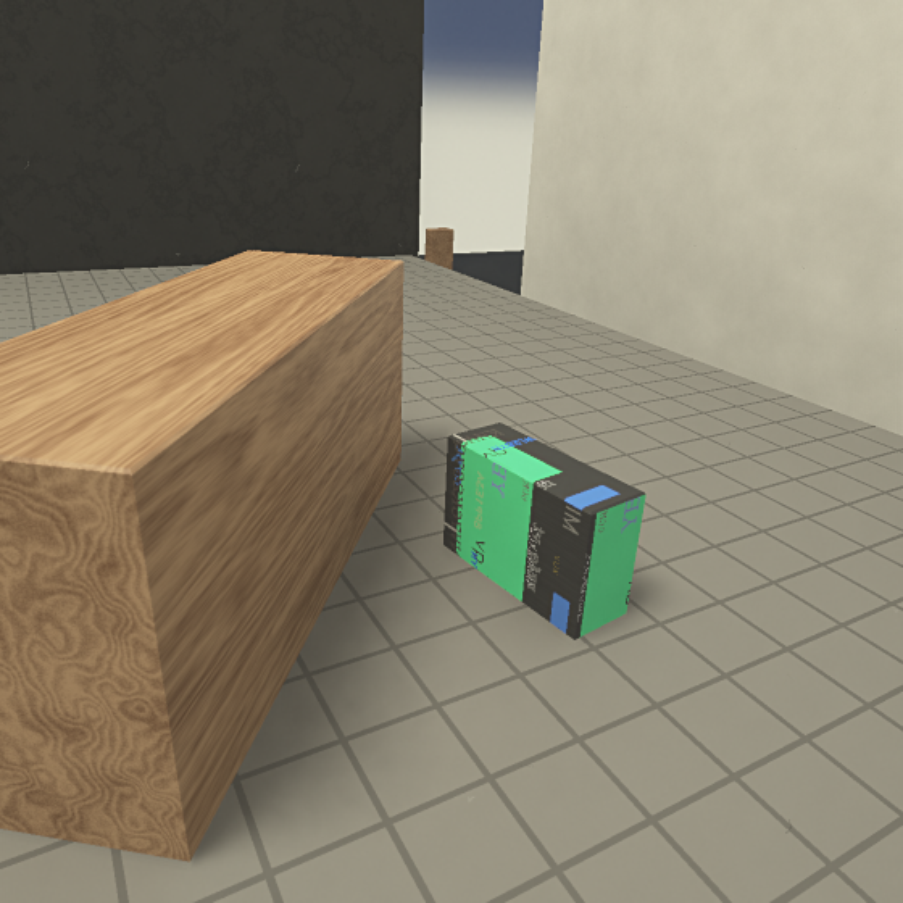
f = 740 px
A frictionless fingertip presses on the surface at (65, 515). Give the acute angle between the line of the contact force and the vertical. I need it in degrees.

90 deg

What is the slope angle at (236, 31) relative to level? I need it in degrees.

90 deg

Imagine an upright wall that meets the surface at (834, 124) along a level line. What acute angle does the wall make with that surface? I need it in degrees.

0 deg

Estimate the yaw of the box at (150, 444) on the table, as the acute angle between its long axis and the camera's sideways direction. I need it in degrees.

81 deg

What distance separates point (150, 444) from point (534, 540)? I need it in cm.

15.6 centimetres

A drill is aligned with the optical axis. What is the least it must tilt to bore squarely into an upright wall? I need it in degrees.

24 deg

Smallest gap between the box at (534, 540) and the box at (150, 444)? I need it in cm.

3.7 centimetres

